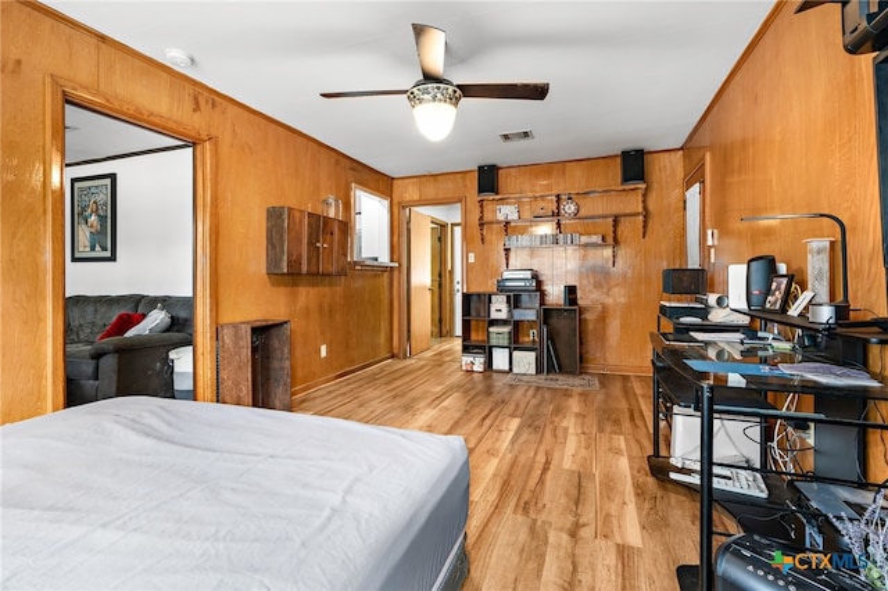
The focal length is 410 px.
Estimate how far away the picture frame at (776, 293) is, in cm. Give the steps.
Opposite edges: (785, 274), (772, 311)
Real span: about 17.2 cm
Span in the image = sqrt((785 - 772)^2 + (311 - 274)^2) = 39 px
Distance = focal length * real span / span in the image = 410 * 17.2 / 39 = 180.8 cm
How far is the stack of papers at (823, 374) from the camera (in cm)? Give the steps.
Opposite edges: (778, 364), (882, 385)
Real span: about 31.3 cm
Span in the image = sqrt((882 - 778)^2 + (385 - 364)^2) = 106 px
Distance = focal length * real span / span in the image = 410 * 31.3 / 106 = 121.1 cm
